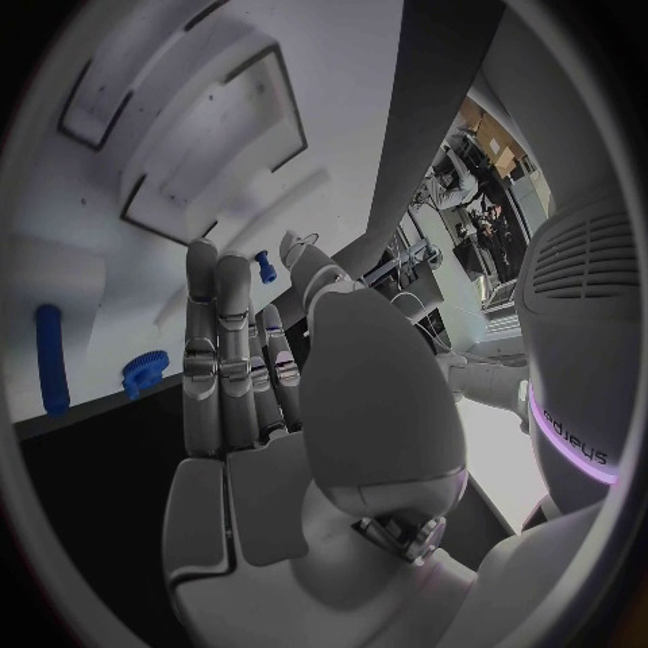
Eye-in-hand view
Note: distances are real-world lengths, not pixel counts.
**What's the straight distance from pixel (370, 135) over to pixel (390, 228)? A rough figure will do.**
26 centimeters.

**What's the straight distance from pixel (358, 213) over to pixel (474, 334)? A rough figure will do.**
404 centimeters.

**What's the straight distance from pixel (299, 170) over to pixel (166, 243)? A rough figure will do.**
8 centimeters.

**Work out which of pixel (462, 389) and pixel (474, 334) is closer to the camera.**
Pixel (462, 389).

